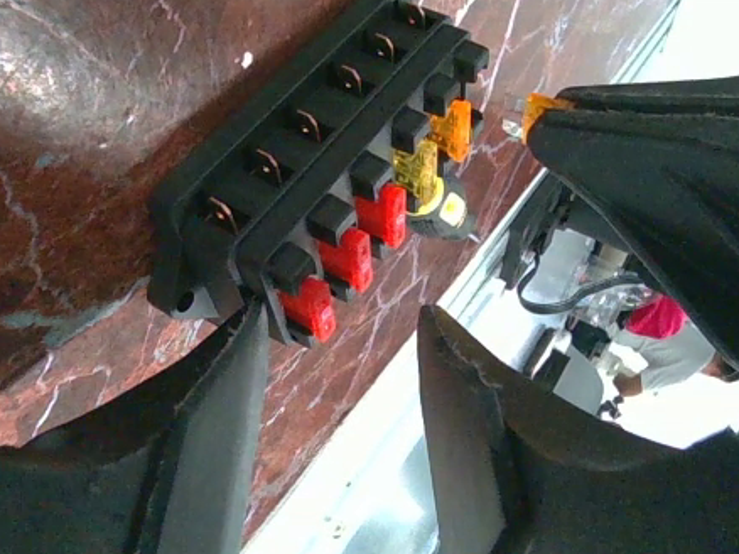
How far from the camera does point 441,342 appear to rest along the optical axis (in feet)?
0.39

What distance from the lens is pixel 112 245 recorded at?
0.13 metres

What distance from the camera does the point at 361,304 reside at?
266mm

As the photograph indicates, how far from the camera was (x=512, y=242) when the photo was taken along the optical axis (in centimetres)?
44.1

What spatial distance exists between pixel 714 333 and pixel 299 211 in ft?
0.34

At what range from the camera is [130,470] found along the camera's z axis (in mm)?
61

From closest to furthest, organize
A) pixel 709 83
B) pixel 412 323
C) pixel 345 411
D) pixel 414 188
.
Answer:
pixel 709 83, pixel 414 188, pixel 345 411, pixel 412 323

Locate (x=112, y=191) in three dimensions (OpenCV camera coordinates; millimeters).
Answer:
(-50, -16, 125)

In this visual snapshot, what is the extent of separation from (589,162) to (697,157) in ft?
0.09

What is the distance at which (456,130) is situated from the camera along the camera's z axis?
0.547ft

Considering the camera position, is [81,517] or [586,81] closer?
[81,517]

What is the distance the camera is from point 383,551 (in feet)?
1.71

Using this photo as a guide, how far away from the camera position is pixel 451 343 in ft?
0.39

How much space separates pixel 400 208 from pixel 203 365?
0.220ft

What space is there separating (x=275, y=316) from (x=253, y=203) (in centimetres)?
2.5

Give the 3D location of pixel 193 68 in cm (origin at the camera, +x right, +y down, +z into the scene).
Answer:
(-3.5, -4.2, 12.8)

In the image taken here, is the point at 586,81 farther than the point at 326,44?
Yes

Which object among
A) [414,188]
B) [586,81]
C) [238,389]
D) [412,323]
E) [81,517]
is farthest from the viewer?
[586,81]

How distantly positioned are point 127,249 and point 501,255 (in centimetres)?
34.3

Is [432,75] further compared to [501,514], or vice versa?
[432,75]

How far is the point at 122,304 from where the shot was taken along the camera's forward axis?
142mm

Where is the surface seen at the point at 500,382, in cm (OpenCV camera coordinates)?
(1.9, 1.5, 9.9)

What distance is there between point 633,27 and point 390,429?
1.196ft
